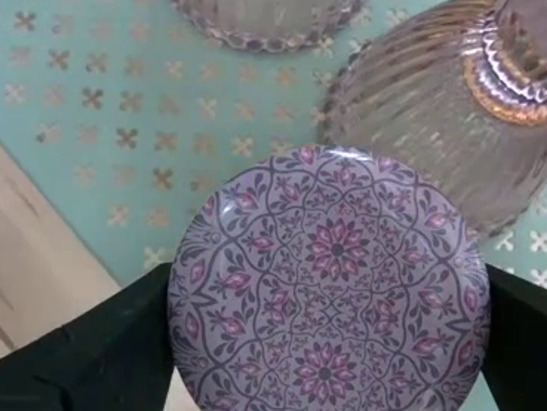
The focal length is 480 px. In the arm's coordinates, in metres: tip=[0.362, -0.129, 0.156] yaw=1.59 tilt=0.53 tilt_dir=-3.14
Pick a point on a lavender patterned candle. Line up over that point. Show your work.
Lavender patterned candle: at (329, 300)
Going straight down, the gripper lands at: (332, 288)
Offset right in the picture ≈ -0.003 m
Offset up in the picture ≈ -0.003 m
Picture right, in the arm's axes = (cos(yaw), sin(yaw)) = (cos(1.59), sin(1.59)) = (-0.019, 1.000)
Picture up, in the arm's axes = (-sin(yaw), cos(yaw)) = (-1.000, -0.019)
Move = offset right × picture right + offset up × picture up = -0.003 × (-0.019, 1.000) + (-0.003) × (-1.000, -0.019) = (0.003, -0.003) m
Goal = tip + move = (0.362, -0.129) + (0.003, -0.003) = (0.365, -0.132) m
Distance to move = √(0.003² + (-0.003)²) = 0.004 m
Lined up before moving (within 0.02 m)? 0.004 < 0.02, so yes
